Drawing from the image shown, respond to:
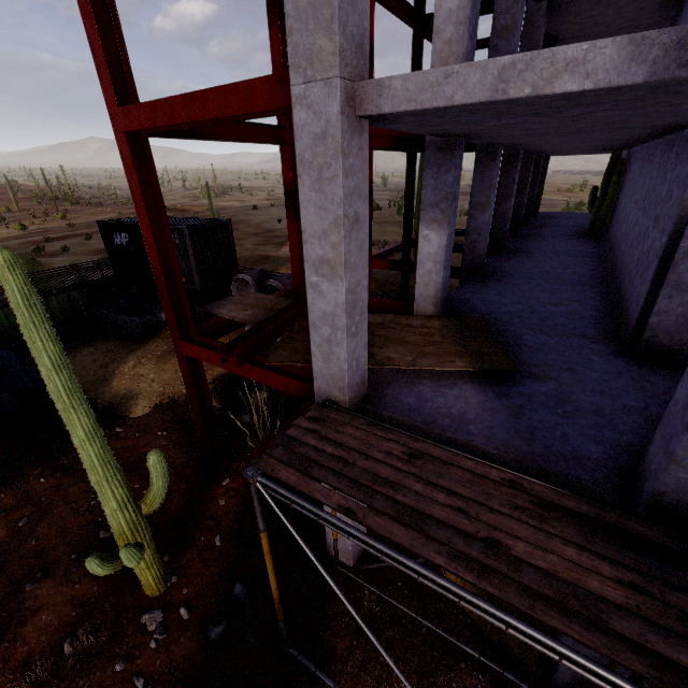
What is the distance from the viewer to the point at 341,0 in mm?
3090

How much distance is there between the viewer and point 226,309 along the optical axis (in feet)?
27.9

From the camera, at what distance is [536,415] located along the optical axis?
4918mm

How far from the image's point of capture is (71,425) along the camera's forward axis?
462cm

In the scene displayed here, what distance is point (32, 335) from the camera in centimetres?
405

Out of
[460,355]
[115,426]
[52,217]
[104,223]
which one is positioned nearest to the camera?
[460,355]

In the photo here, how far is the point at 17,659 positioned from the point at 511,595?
7852mm

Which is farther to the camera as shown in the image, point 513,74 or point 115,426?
point 115,426

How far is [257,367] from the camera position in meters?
6.04

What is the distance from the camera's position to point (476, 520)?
320 cm

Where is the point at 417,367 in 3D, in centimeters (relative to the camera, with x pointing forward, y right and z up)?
(583, 125, -39)

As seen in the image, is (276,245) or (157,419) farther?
(276,245)

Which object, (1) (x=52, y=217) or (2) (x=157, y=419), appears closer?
(2) (x=157, y=419)

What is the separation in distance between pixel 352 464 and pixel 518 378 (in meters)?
3.51

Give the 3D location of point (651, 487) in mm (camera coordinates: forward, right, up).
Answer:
(3307, 2960, -1379)

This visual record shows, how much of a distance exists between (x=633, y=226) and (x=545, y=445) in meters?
8.19

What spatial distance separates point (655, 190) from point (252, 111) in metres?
8.67

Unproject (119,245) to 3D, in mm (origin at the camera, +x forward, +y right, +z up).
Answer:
(16109, -10496, 4606)

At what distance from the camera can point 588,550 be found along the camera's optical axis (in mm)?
2910

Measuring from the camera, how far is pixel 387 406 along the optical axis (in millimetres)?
5188

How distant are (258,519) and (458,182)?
7.08m

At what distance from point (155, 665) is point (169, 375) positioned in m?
9.11

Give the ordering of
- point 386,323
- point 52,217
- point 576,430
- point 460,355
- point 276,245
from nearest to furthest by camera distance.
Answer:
point 576,430 < point 460,355 < point 386,323 < point 276,245 < point 52,217
